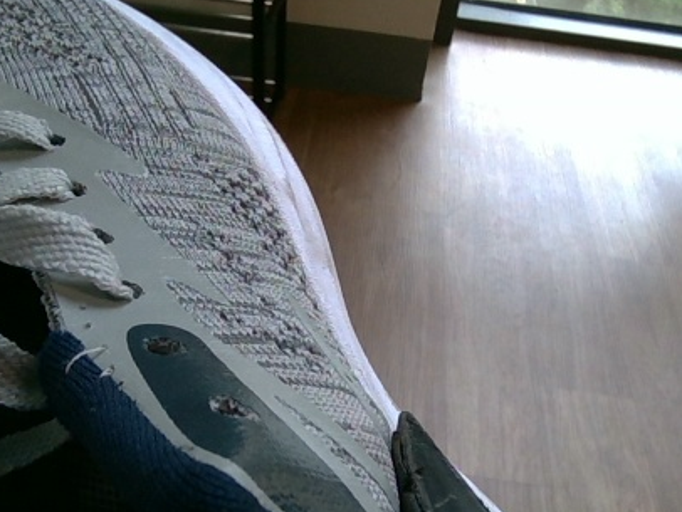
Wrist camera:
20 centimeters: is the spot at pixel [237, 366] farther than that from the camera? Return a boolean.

false

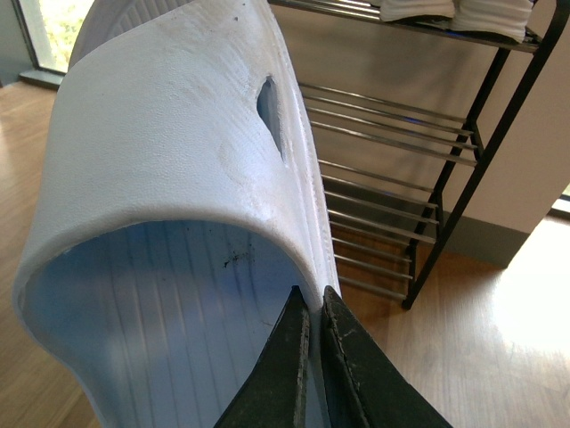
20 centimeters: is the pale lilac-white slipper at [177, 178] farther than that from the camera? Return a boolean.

false

